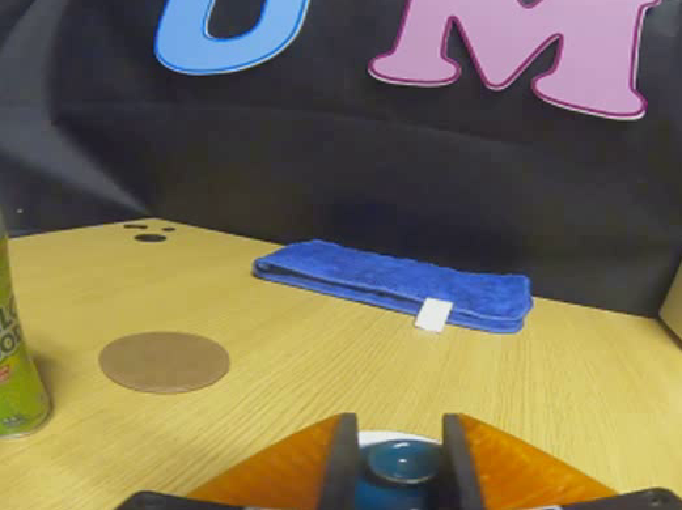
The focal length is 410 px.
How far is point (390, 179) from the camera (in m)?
0.60
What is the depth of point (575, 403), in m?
0.31
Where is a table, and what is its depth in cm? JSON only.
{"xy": [608, 413], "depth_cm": 29.7}
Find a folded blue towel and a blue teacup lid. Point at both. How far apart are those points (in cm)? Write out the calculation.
Folded blue towel: pixel (398, 285), depth ≈ 51.8 cm
Blue teacup lid: pixel (401, 462), depth ≈ 13.2 cm
Offset in the image plane ≈ 5.3 cm
Depth offset = 51.8 - 13.2 = 38.6 cm
Distance = √(offset in the image plane² + depth offset²) = √(5.3² + 38.6²) = 39.0 cm
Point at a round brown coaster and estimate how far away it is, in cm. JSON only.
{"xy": [164, 361], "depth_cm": 26.1}
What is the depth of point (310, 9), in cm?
48.4
